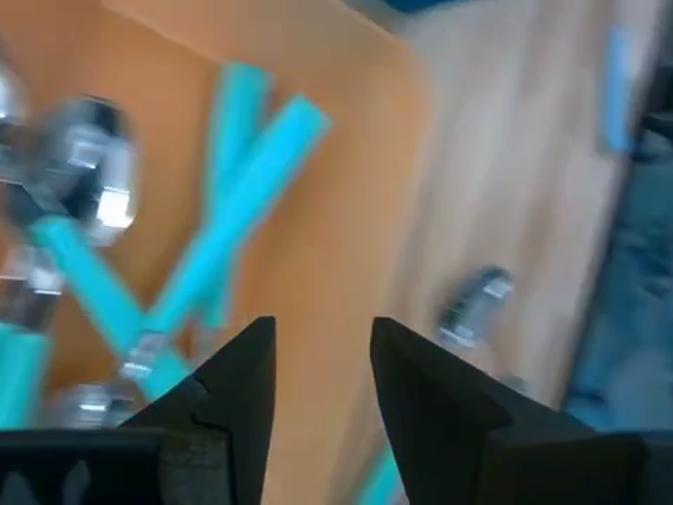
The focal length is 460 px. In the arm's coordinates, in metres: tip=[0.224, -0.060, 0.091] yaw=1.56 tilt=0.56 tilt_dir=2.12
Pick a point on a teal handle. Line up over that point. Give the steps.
Teal handle: at (10, 404)
Spot straight below the gripper: (208, 290)
Offset right in the image ≈ -0.073 m
Offset up in the image ≈ -0.034 m
Image right, in the arm's axes = (cos(yaw), sin(yaw)) = (cos(1.56), sin(1.56)) = (0.011, 1.000)
Image up, in the arm's axes = (-sin(yaw), cos(yaw)) = (-1.000, 0.011)
Move = offset right × image right + offset up × image up = -0.073 × (0.011, 1.000) + (-0.034) × (-1.000, 0.011) = (0.033, -0.073) m
New position = tip + move = (0.224, -0.060) + (0.033, -0.073) = (0.257, -0.133) m
Length of the move = √(0.033² + (-0.073)²) = 0.080 m
Lined up already (within 0.02 m)? 0.080 ≥ 0.02, so no
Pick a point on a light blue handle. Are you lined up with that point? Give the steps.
Light blue handle: at (295, 132)
Spot straight below the gripper: (208, 290)
Offset right in the image ≈ 0.036 m
Offset up in the image ≈ 0.066 m
Image right, in the arm's axes = (cos(yaw), sin(yaw)) = (cos(1.56), sin(1.56)) = (0.011, 1.000)
Image up, in the arm's axes = (-sin(yaw), cos(yaw)) = (-1.000, 0.011)
Move = offset right × image right + offset up × image up = 0.036 × (0.011, 1.000) + 0.066 × (-1.000, 0.011) = (-0.066, 0.037) m
New position = tip + move = (0.224, -0.060) + (-0.066, 0.037) = (0.158, -0.023) m
Length of the move = √((-0.066)² + 0.037²) = 0.076 m
Lined up (within 0.02 m)? 0.076 ≥ 0.02, so no
